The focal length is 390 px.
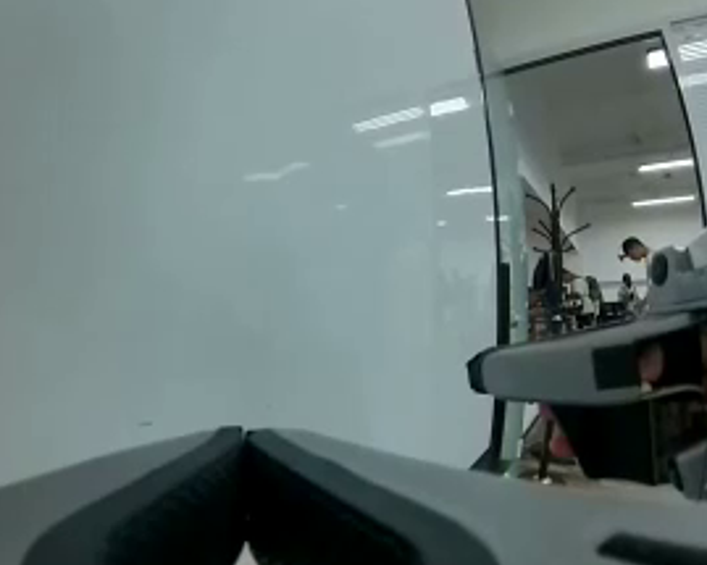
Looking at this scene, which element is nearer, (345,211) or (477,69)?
(345,211)

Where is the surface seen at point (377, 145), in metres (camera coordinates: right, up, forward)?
(0.024, 0.120, 0.346)

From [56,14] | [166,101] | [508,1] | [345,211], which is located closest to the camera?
[56,14]

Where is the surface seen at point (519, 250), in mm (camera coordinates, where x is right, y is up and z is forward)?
(813, 143, 1976)

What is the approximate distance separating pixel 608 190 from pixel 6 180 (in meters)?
4.89

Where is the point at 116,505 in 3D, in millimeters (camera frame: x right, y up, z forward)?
(-38, -40, 56)

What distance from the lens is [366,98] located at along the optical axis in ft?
1.10

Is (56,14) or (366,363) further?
(366,363)

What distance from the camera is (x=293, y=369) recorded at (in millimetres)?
251

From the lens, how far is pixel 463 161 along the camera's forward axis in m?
0.57

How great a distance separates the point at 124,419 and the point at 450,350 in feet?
1.33

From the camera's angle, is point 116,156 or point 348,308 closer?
point 116,156

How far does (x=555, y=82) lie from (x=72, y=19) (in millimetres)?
3126

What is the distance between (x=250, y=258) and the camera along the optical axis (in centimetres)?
21.9

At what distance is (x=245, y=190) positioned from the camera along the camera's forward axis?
0.21 metres

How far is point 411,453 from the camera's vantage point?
16.07 inches

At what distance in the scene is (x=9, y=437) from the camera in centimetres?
11.2

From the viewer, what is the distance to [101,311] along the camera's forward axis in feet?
0.48

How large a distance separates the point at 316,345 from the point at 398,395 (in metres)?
0.14

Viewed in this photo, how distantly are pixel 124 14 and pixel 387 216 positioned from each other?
263mm

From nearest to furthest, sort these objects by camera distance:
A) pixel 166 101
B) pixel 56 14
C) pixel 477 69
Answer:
pixel 56 14 < pixel 166 101 < pixel 477 69

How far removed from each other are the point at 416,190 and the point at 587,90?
9.906 feet

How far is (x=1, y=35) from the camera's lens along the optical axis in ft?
0.32
